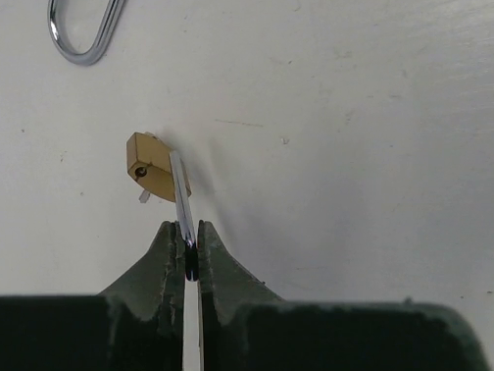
<question>The small brass padlock seen at column 148, row 152 or the hook seen at column 93, row 54, farther from camera?</question>
<answer>the hook</answer>
